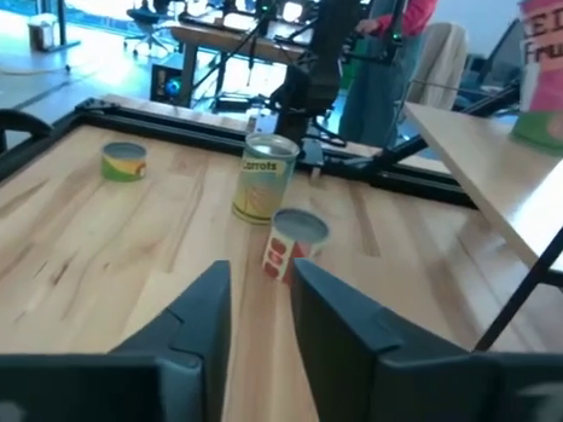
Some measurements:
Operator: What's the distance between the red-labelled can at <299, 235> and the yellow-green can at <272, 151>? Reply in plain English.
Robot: I get 11.6 cm.
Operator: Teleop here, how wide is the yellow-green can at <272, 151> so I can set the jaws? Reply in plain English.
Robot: 6.1 cm, roughly.
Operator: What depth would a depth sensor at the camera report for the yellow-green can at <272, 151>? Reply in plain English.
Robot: Somewhere near 46.6 cm.
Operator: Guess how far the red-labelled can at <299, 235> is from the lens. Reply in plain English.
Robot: About 40.3 cm from the camera.
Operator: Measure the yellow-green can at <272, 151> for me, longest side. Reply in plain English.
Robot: close to 11.3 cm
